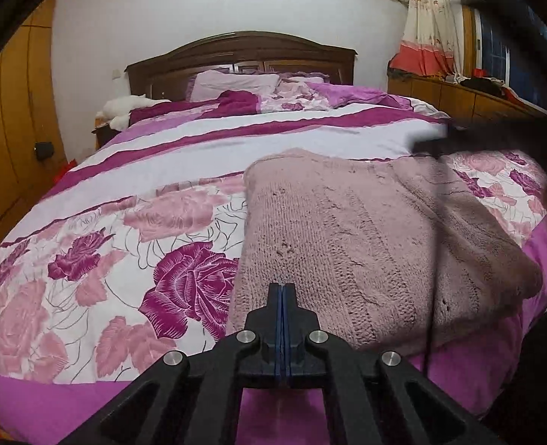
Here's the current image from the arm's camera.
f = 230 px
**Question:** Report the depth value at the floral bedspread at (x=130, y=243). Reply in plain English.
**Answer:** It's 20.3 cm away.

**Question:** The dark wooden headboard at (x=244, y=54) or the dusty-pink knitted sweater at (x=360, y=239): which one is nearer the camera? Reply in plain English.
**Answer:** The dusty-pink knitted sweater is closer to the camera.

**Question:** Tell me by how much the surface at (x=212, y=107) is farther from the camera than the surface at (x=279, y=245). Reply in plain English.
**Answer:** My estimate is 110.8 cm.

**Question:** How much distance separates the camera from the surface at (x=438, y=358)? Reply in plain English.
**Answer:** Depth: 10.4 cm.

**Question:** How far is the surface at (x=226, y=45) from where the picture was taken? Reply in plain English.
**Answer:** Looks like 150.4 cm.

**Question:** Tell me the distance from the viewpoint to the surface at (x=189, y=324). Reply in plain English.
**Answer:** Roughly 13.6 cm.

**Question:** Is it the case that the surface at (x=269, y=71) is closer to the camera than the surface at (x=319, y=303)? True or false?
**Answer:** false

